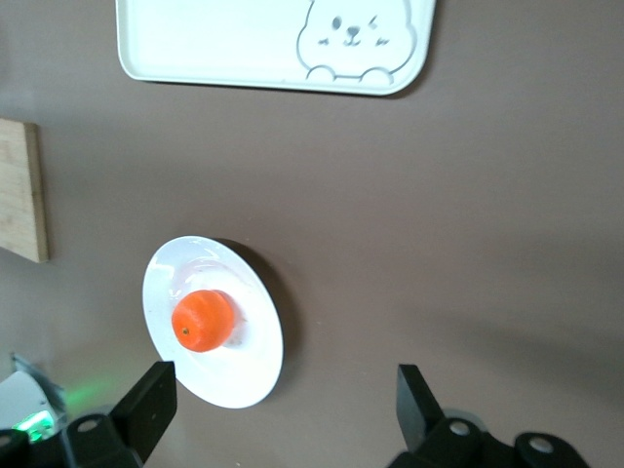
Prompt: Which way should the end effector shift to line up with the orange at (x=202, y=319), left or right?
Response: left

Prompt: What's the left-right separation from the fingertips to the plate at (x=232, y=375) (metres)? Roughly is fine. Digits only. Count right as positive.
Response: -0.09

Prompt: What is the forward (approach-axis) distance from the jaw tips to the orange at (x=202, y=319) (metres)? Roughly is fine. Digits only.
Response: 0.26

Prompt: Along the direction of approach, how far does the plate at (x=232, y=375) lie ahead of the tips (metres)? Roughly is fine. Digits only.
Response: 0.30

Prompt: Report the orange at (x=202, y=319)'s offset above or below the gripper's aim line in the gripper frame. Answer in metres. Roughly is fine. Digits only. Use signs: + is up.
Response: -0.07

